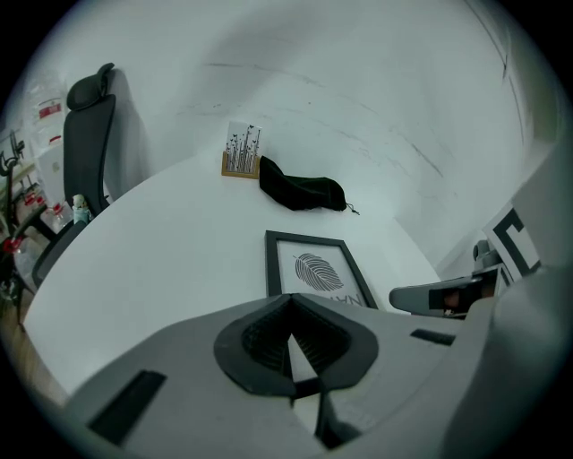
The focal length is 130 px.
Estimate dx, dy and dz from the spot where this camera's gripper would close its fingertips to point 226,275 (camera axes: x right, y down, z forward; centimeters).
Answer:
(-8.1, 0.5, 4.1)

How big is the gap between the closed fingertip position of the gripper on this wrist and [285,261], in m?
0.074

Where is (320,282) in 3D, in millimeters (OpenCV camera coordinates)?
(45, 75, 174)

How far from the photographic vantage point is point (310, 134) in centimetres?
37.7

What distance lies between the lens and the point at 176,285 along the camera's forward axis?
119 millimetres

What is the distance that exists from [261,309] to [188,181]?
1.101ft

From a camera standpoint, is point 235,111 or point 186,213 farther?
point 235,111

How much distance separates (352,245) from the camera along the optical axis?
0.922 feet

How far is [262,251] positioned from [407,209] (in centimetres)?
73.9

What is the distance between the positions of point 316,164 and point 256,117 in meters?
0.246

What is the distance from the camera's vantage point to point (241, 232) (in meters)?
0.210

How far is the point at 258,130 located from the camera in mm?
325

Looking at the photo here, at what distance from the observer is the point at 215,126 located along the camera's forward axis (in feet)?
1.139

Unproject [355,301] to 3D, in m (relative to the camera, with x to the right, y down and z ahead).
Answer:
(0.096, 0.104, 0.164)

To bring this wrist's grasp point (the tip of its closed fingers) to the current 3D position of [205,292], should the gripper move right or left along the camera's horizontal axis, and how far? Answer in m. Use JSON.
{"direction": "left", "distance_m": 0.098}

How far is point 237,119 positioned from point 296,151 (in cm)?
21.6

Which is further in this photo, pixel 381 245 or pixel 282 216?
pixel 381 245

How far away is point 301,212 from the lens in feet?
1.042

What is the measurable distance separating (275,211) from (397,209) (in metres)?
0.617

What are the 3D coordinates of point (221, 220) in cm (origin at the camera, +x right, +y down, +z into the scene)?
(-11.1, -1.1, 21.5)

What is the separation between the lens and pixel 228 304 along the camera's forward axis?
0.126 m

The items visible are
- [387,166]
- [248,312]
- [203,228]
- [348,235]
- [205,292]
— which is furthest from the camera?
[387,166]

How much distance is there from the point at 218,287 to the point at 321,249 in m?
0.165

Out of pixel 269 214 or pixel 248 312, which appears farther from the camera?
pixel 269 214

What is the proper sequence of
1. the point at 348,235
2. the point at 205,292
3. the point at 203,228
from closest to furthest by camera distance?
the point at 205,292 < the point at 203,228 < the point at 348,235

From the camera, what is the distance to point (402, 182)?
18.20 inches

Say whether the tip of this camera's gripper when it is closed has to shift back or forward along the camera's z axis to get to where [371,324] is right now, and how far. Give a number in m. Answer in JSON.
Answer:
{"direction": "back", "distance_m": 0.054}
